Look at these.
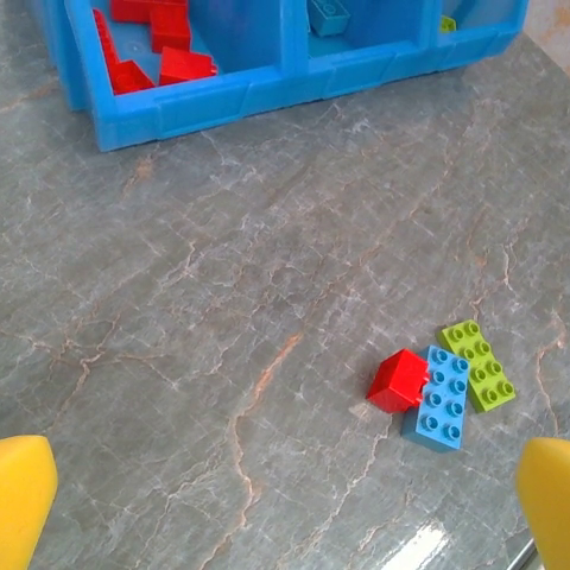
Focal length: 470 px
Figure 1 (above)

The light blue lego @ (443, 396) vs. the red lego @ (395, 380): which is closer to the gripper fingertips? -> red lego
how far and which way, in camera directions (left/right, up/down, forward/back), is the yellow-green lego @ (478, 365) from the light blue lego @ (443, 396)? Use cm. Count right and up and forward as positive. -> 3.6, 1.6, 3.2
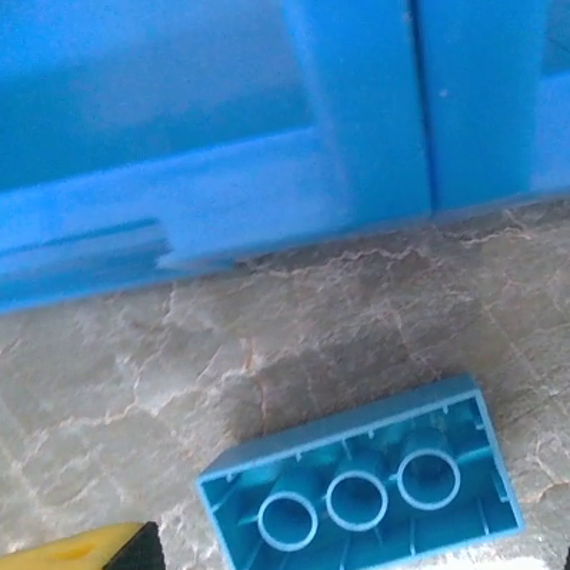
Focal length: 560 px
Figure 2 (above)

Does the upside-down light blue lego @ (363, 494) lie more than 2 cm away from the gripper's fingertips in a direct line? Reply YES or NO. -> YES
